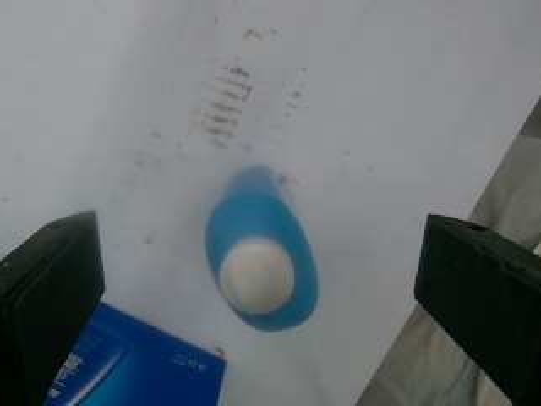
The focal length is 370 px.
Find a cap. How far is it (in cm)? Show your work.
Position in the image: (256, 274)
Edge pixels: (256, 237), (256, 313)
Apparent size = 313 - 237 = 76 px
Actual size ≈ 3.3 cm
Distance = focal length * actual size / apparent size = 370 * 3.3 / 76 = 16.1 cm
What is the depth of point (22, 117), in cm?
35.8
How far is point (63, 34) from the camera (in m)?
0.34
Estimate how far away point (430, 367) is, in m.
0.47
